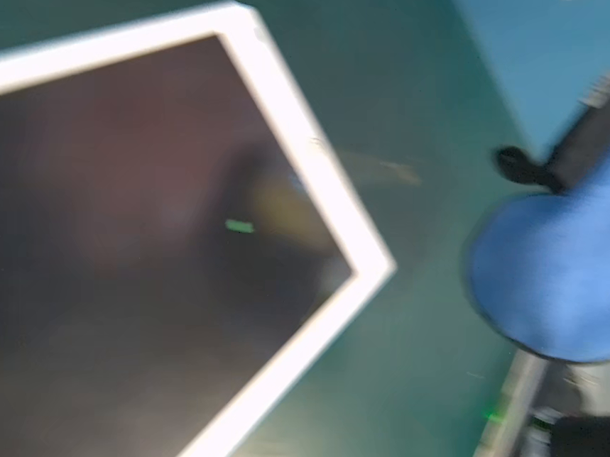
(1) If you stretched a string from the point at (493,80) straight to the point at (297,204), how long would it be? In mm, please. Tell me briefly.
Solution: They're about 332 millimetres apart.
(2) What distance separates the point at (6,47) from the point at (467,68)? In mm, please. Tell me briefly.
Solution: About 400 millimetres apart.
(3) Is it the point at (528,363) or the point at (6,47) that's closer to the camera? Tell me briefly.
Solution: The point at (6,47) is nearer.
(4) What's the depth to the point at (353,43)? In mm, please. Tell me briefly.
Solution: Depth: 367 millimetres.
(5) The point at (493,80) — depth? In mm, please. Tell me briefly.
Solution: That's 507 millimetres.
